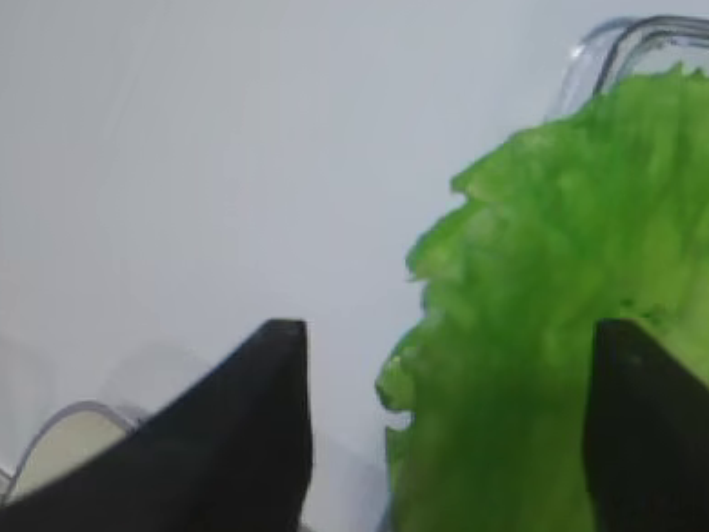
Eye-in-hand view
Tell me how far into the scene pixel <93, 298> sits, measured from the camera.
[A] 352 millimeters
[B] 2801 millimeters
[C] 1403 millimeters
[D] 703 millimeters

[A] 352 millimeters

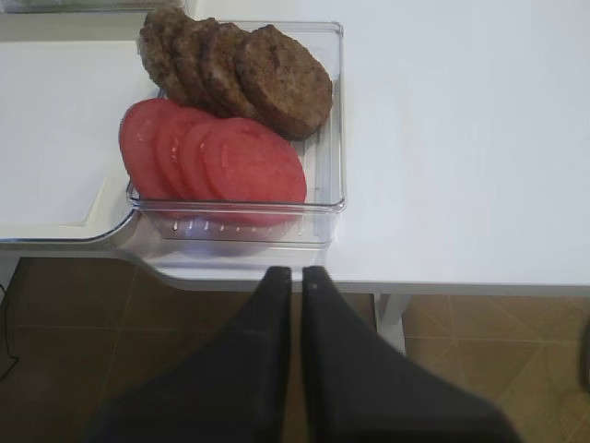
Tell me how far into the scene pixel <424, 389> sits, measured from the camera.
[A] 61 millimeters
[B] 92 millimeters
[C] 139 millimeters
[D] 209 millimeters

[A] 61 millimeters

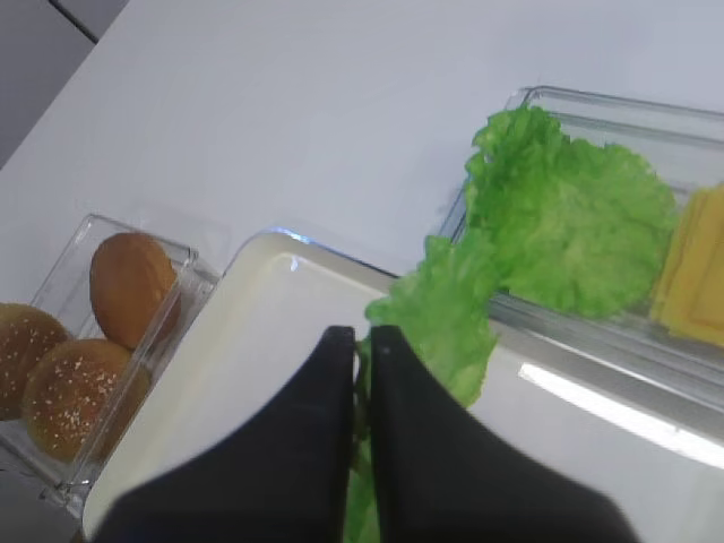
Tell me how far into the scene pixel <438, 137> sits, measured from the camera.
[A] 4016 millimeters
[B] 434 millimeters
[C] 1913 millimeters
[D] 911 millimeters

[B] 434 millimeters

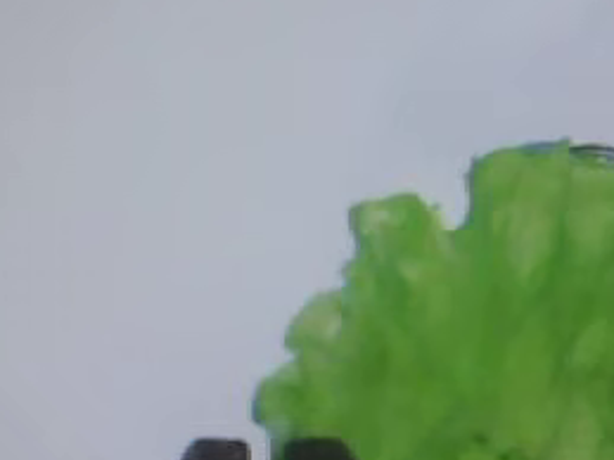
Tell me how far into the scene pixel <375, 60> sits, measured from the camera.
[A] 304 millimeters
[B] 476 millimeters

[A] 304 millimeters

